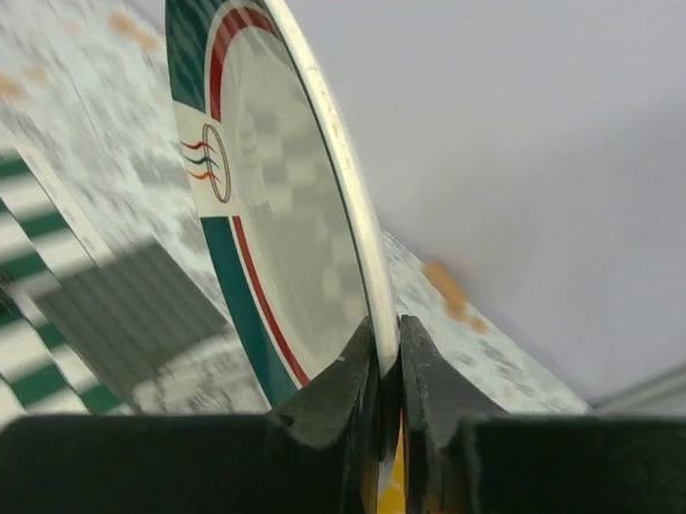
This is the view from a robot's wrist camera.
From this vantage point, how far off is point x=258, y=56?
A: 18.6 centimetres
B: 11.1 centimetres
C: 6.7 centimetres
A
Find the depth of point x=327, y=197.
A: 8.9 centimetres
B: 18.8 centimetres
B
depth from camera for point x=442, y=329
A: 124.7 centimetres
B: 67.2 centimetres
B
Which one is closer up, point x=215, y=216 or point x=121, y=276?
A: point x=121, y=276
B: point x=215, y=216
B
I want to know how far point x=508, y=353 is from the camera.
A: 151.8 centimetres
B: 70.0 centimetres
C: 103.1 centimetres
B
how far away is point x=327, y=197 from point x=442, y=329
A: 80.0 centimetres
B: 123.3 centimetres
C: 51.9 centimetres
C
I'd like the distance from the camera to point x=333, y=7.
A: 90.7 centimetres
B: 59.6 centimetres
B
